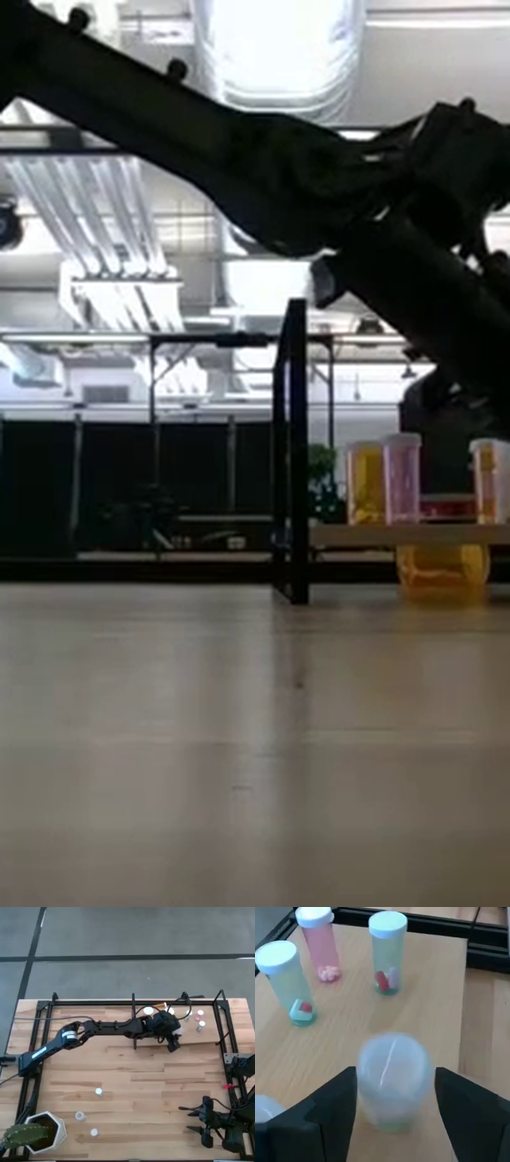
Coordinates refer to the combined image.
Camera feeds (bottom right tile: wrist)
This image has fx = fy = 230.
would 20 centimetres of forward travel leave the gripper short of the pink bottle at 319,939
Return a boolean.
False
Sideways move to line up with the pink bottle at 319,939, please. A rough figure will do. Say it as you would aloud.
Five centimetres to the left.
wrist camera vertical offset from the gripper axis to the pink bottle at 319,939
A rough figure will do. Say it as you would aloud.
Seven centimetres up.
